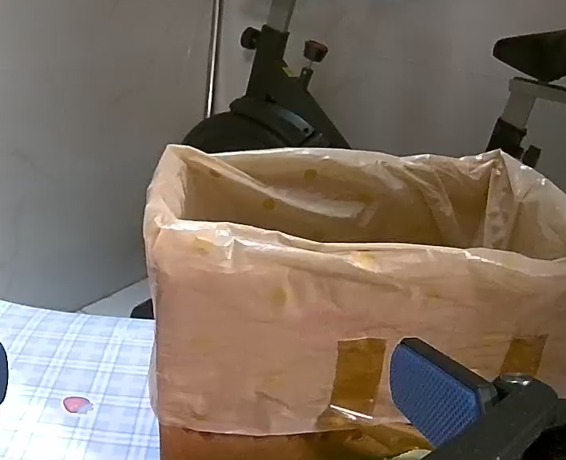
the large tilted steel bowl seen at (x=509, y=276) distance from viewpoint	Not found
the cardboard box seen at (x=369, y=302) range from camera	0.33 metres
